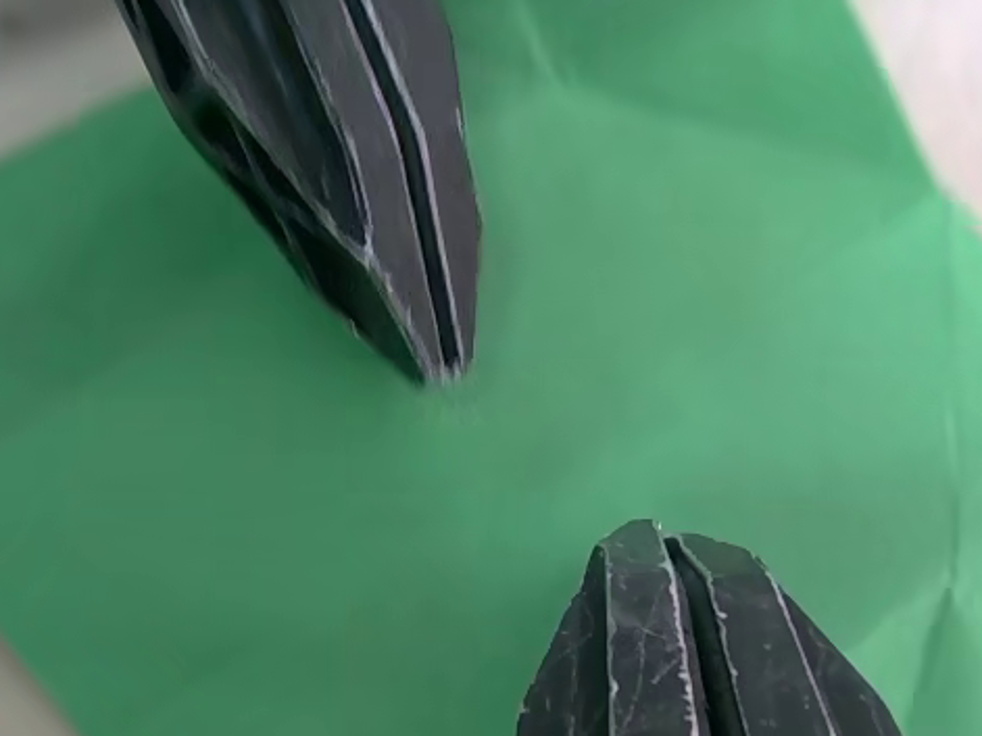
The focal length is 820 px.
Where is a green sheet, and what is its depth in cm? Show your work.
Position in the image: (851, 365)
Edges: (31, 666), (980, 239)
Span in pixels = √((980 − 31)² + (666 − 239)²) = 1041 px
Physical span ≈ 15.1 cm
Depth = focal length × physical span / span in pixels = 820 × 15.1 / 1041 = 11.9 cm
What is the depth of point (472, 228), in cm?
10.2
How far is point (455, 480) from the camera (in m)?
0.109
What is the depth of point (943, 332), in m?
0.127
